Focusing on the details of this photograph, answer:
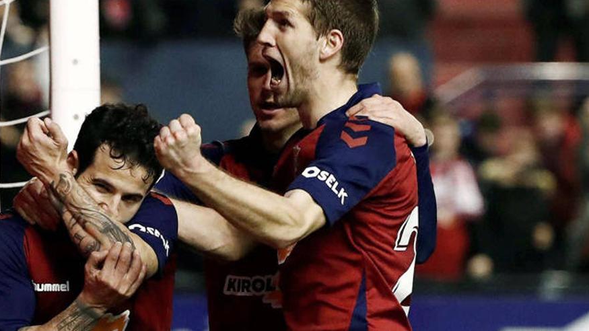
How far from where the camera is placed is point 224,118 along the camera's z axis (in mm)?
23750

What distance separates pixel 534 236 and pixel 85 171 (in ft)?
34.0

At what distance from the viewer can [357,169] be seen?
8.34m

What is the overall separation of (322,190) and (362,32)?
106 cm

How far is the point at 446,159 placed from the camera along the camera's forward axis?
61.4ft

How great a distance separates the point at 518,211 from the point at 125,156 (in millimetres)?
10413

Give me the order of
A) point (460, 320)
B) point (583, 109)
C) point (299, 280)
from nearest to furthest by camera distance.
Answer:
point (299, 280) < point (460, 320) < point (583, 109)

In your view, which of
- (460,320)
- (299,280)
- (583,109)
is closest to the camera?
(299,280)

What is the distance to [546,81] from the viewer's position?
73.7 ft

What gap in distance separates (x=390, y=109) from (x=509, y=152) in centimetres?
1147

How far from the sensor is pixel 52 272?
870 cm

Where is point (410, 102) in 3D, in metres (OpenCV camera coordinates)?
(0.89, -0.49, 20.05)

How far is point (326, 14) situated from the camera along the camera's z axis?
29.2 feet

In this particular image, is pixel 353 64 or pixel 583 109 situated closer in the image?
pixel 353 64

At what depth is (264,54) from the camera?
907 cm

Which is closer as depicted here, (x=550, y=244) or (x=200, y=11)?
(x=550, y=244)

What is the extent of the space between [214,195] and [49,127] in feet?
2.29

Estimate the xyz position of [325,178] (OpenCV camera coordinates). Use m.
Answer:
(0.10, 0.04, 8.21)

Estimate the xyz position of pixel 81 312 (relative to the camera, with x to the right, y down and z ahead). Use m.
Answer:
(-0.68, 0.47, 8.34)

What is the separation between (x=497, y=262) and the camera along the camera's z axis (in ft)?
60.9

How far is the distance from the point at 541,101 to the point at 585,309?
5.08 meters

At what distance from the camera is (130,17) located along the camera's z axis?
23.9 meters

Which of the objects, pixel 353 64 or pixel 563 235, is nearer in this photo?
pixel 353 64
